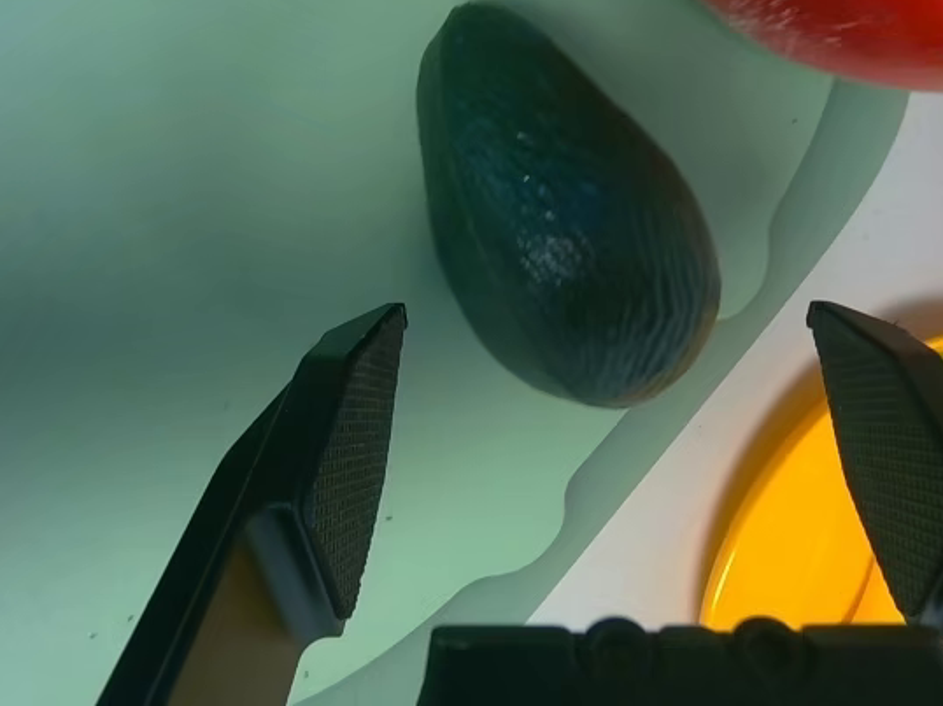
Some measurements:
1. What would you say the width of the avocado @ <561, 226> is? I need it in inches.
It's about 2.4 in across.
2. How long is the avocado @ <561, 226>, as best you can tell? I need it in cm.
My estimate is 9.1 cm.
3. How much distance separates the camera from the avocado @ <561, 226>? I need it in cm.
It's roughly 14.8 cm from the lens.
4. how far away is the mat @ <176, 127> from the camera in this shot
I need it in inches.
Maybe 5.8 in.
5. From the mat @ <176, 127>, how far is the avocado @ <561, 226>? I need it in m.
Estimated: 0.086 m.
